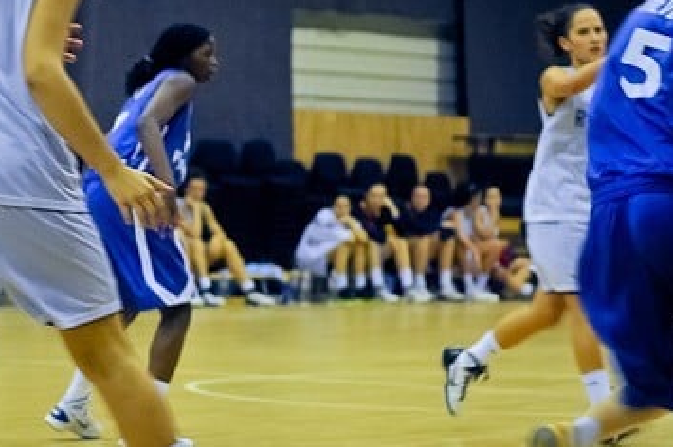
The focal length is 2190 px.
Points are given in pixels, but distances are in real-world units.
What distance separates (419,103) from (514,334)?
619 inches

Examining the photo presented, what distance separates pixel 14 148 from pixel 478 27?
66.9 ft

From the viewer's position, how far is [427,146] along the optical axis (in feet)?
78.6

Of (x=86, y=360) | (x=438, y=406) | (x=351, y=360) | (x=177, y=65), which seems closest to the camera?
(x=86, y=360)

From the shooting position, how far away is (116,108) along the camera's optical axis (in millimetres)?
20724

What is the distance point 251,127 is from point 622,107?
55.1 feet

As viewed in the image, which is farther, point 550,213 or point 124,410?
point 550,213

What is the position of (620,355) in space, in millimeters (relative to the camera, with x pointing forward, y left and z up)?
(5467, -703, -326)

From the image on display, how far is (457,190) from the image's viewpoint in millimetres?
22383

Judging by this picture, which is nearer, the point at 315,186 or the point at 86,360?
the point at 86,360

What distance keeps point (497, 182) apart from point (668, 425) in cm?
1462

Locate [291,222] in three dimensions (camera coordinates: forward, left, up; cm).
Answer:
(2130, 44, 1)

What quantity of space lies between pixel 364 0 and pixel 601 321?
18570 millimetres

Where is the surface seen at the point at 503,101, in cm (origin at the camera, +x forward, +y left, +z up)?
(2482, -188, 138)

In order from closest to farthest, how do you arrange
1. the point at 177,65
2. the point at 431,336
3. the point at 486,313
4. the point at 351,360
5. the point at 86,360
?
the point at 86,360 → the point at 177,65 → the point at 351,360 → the point at 431,336 → the point at 486,313

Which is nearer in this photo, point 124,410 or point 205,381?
point 124,410

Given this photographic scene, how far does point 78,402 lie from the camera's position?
8.27m

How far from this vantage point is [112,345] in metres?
4.85

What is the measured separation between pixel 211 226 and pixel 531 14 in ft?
22.9

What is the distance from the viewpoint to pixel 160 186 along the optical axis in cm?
525

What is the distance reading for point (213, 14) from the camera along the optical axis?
22.1m

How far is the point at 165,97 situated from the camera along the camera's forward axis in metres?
8.17

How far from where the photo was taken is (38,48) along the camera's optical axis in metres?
4.66
